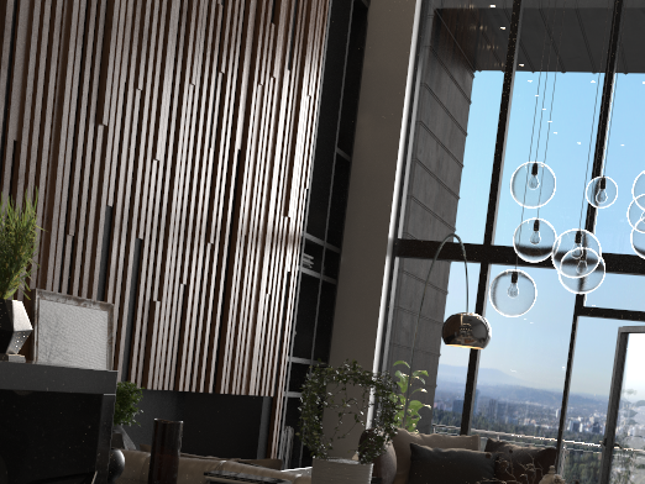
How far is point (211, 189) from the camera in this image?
703cm

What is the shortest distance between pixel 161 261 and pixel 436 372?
3983 mm

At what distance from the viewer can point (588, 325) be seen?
1044 inches

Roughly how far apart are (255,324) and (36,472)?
5.52 metres

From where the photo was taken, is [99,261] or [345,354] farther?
[345,354]

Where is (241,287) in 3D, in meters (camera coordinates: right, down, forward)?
(-0.56, 0.31, 7.51)

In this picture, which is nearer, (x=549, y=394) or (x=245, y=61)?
(x=245, y=61)

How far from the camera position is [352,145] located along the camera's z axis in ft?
32.9

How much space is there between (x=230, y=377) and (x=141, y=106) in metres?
2.11

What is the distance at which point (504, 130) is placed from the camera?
32.1 ft

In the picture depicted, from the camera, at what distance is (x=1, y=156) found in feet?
16.5

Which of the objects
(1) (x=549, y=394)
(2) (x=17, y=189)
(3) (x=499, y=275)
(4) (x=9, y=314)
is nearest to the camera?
(4) (x=9, y=314)

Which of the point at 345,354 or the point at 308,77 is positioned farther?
the point at 345,354

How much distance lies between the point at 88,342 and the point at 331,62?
4750mm

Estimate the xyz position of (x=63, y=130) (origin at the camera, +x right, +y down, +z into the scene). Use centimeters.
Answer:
(-124, -52, 542)

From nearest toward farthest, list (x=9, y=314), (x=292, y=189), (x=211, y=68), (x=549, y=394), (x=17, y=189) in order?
(x=9, y=314)
(x=17, y=189)
(x=211, y=68)
(x=292, y=189)
(x=549, y=394)

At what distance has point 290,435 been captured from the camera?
9.24m

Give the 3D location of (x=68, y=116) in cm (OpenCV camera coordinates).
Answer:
(-124, -59, 550)

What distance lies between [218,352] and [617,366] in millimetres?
4280

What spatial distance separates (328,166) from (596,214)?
92.0 inches

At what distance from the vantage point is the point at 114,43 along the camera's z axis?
5803 millimetres

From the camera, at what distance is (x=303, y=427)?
3.79 m

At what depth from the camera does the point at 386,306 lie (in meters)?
9.89
